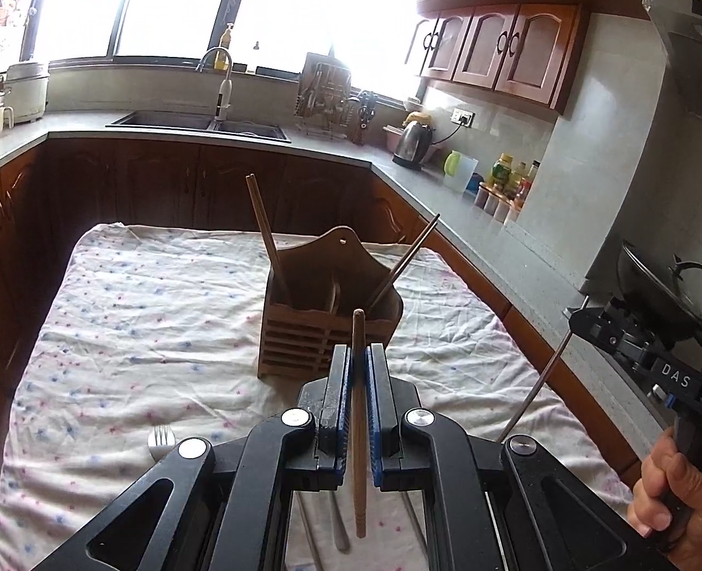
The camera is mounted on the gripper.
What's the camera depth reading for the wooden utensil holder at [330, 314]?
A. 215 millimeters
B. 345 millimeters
B
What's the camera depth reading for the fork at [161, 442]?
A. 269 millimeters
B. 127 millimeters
A
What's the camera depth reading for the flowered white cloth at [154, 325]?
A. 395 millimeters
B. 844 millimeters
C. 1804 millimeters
A
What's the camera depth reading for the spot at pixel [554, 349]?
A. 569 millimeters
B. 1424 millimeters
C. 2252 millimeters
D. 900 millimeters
A
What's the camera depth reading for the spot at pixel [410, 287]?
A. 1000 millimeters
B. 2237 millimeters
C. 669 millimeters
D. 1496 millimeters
C
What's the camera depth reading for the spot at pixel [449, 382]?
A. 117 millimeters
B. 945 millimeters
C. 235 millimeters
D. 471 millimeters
D
